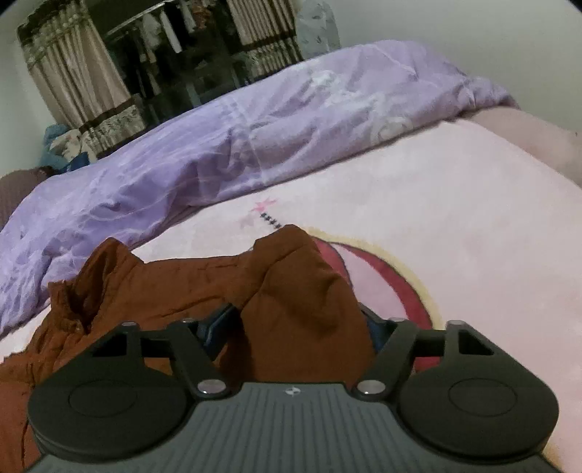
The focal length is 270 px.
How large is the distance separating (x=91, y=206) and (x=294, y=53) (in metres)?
2.175

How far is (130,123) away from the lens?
1.783 m

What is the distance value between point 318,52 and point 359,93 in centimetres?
187.7

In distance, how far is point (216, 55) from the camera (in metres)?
2.462

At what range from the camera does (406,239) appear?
0.723 ft

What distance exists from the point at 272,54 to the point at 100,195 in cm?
204.0

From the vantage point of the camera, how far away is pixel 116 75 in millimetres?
1579

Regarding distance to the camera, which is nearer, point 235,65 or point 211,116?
point 211,116

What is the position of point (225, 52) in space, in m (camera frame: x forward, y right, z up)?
(2.480, -0.758, 2.170)

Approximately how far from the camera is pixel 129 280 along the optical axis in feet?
0.872

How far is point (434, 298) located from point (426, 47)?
2.457ft

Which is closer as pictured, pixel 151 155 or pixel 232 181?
pixel 232 181

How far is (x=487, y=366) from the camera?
53mm

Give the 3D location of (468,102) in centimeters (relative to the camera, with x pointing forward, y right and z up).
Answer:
(35.8, 31.1, 24.7)

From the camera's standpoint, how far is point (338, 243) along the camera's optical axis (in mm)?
245

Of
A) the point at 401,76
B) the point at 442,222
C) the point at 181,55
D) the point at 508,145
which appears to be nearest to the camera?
the point at 442,222

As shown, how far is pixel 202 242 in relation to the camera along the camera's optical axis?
12.58 inches

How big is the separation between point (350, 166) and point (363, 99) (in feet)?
0.484

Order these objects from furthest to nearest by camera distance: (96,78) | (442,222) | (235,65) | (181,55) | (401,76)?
(235,65), (181,55), (96,78), (401,76), (442,222)

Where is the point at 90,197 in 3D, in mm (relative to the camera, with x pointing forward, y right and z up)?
(511, -480, 108)

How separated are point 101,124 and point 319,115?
2.187 metres

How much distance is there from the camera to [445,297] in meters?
0.169

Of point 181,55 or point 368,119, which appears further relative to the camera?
point 181,55
